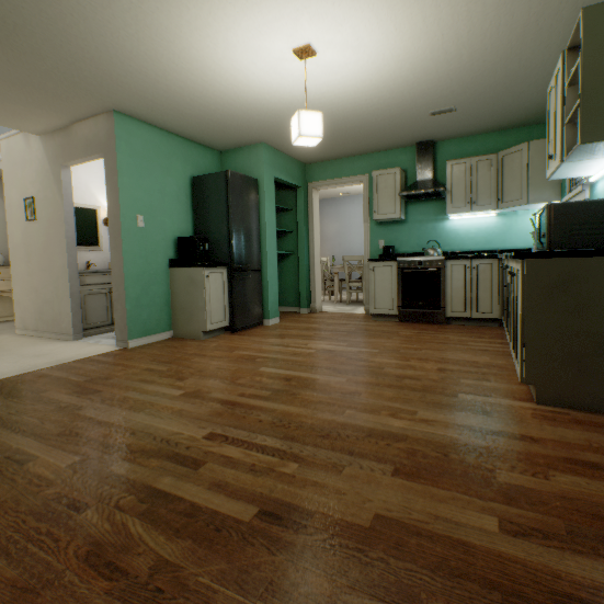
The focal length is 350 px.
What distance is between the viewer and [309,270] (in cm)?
599

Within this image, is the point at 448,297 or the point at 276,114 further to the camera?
the point at 448,297

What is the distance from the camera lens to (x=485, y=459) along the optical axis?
1.55m

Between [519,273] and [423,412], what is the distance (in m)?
1.10

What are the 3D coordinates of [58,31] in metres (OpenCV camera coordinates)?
(-1.67, -1.86, 2.31)

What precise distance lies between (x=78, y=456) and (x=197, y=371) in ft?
4.21

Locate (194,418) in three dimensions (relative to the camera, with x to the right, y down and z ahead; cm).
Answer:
(-62, 66, 204)

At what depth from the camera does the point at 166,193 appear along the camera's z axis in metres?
4.16

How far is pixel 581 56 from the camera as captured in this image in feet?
5.88

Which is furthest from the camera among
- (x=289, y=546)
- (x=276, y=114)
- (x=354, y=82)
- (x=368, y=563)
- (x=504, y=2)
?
(x=276, y=114)

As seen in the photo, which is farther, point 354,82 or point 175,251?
point 175,251

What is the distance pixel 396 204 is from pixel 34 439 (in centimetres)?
458

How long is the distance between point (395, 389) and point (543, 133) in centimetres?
408

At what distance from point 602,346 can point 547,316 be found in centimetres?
29

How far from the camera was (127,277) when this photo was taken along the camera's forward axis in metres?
3.76

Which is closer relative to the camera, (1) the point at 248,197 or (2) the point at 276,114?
(2) the point at 276,114

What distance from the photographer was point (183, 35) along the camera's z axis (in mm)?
2398

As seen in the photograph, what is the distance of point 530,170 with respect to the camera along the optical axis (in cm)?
391

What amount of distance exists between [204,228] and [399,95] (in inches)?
106

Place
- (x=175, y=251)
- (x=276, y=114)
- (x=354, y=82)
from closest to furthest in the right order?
1. (x=354, y=82)
2. (x=276, y=114)
3. (x=175, y=251)

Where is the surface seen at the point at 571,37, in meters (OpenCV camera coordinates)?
(1.58, -1.55, 1.99)

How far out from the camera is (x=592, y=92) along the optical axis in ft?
5.88

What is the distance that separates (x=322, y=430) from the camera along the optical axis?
73.0 inches
